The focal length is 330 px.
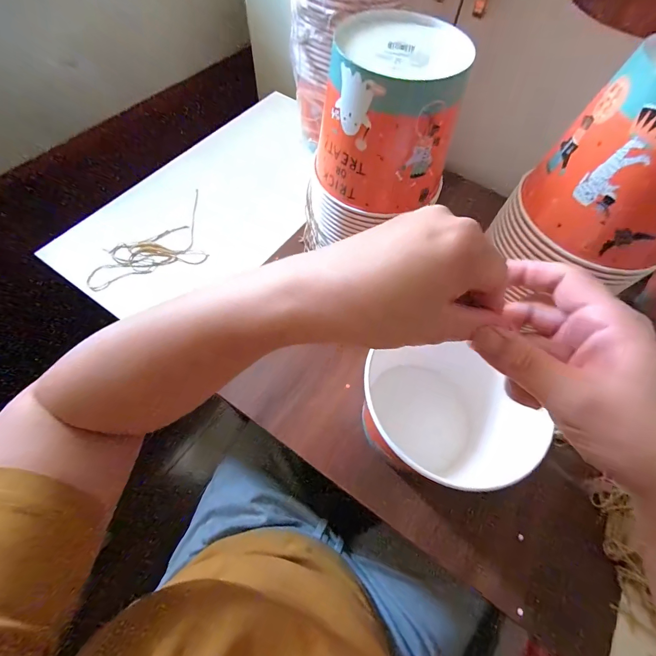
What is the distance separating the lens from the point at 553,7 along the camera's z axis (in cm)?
48.2

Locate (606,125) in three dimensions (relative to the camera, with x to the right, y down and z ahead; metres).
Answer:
(0.229, -0.166, 0.267)

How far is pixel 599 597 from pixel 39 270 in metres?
0.76

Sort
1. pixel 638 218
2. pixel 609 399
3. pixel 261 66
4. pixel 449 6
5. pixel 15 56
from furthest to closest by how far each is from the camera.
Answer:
1. pixel 261 66
2. pixel 449 6
3. pixel 15 56
4. pixel 638 218
5. pixel 609 399

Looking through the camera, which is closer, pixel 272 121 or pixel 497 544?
pixel 497 544

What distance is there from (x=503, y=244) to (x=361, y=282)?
344mm

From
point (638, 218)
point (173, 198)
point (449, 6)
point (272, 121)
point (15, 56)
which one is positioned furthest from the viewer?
point (272, 121)

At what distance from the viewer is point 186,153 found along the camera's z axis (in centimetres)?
61.2

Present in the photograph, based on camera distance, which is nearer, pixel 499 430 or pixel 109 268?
pixel 499 430

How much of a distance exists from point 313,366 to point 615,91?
376 mm

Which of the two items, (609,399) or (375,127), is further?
(375,127)

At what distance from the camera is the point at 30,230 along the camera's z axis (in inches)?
17.20

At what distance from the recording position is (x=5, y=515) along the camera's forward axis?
0.16 m

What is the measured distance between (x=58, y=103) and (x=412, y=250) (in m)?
0.63

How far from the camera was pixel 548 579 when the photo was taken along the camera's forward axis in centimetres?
36.5

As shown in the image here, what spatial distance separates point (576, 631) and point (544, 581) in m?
0.04

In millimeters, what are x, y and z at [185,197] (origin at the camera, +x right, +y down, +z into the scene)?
(-283, -259, 647)

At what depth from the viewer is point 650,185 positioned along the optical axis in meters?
0.26

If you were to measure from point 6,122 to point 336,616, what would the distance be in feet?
2.15

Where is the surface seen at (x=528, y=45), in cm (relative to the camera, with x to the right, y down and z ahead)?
(31.5, -44.3, 51.0)

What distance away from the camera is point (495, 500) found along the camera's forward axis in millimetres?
420

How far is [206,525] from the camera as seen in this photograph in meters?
0.51

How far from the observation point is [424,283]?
0.478ft
